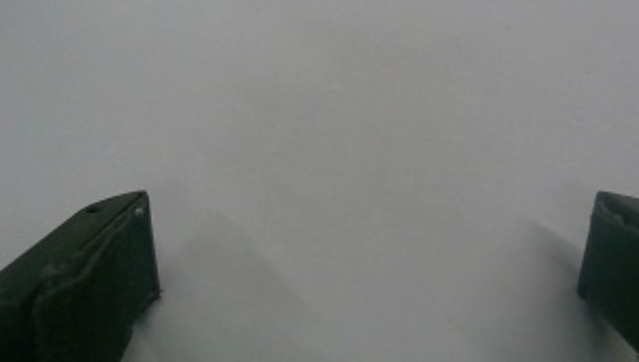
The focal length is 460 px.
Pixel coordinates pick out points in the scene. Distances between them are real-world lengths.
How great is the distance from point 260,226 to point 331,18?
7.1cm

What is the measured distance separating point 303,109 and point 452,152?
0.043 metres

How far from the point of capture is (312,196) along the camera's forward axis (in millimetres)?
120

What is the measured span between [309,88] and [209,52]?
33 millimetres

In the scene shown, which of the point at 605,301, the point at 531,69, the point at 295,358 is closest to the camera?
the point at 605,301

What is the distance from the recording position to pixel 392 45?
0.457 ft

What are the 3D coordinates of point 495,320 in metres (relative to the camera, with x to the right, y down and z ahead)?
(0.041, 0.032, 0.106)

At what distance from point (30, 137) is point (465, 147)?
119mm

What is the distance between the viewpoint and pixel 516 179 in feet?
0.396

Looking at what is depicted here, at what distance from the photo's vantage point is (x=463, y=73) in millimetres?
135

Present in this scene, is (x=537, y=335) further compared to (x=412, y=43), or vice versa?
(x=412, y=43)

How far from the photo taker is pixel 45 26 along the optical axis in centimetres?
14.6

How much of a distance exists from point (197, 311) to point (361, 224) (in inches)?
1.73

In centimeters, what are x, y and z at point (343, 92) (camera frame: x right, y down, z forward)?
(0.7, -2.5, 13.3)

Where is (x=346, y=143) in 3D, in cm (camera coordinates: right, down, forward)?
(0.7, -1.0, 12.6)

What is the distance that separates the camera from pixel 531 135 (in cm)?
12.6

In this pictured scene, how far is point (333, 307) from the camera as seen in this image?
108 millimetres

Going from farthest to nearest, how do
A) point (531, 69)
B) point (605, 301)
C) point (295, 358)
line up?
point (531, 69) → point (295, 358) → point (605, 301)

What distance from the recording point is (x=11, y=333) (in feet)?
0.180

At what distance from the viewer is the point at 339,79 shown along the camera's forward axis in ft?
0.441

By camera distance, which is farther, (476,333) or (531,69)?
(531,69)

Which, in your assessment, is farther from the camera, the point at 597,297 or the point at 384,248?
the point at 384,248
